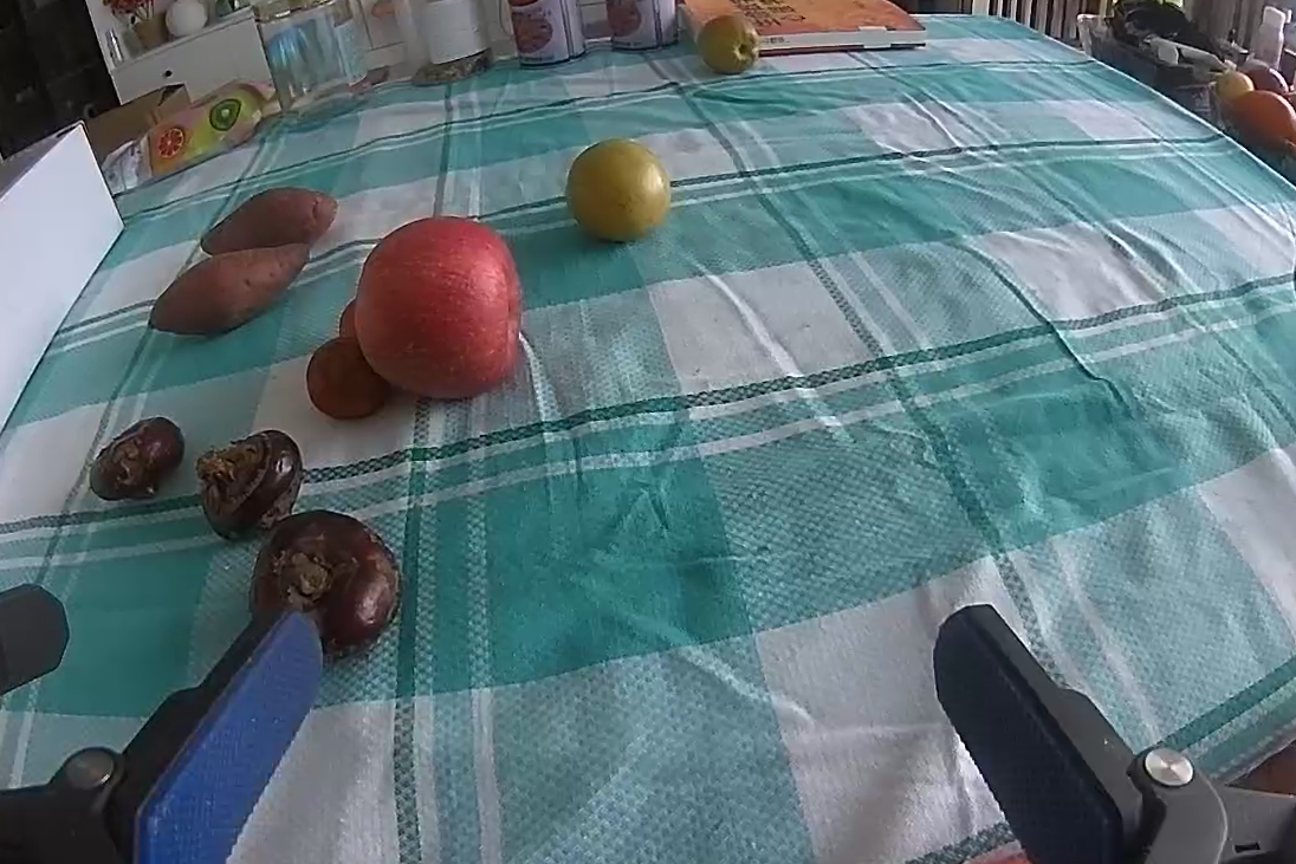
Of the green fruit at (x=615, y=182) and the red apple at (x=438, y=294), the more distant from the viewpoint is the green fruit.
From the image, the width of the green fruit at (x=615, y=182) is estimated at 0.049 meters.
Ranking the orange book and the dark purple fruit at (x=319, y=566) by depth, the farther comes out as the orange book.
